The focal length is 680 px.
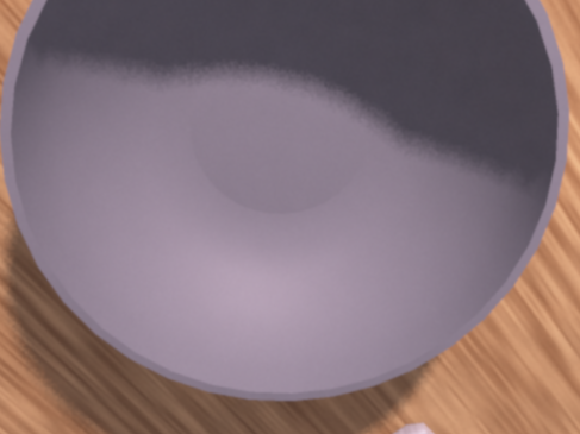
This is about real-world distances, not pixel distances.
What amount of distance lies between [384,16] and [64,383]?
7.33 inches

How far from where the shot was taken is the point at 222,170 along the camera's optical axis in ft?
0.78

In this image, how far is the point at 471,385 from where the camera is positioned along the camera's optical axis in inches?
11.00

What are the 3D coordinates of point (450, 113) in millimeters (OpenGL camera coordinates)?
(52, 33, -223)

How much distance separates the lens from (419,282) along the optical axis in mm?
231

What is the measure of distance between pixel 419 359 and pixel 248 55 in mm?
112

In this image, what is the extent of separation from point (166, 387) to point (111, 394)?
23 millimetres

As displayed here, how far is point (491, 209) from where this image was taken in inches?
8.57

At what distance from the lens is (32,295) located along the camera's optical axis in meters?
0.26

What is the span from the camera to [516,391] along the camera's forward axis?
11.08 inches

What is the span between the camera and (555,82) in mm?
183

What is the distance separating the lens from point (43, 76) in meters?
0.19

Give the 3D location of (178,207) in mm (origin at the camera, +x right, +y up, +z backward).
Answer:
(-39, 3, -238)

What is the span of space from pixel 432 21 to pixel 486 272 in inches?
3.10
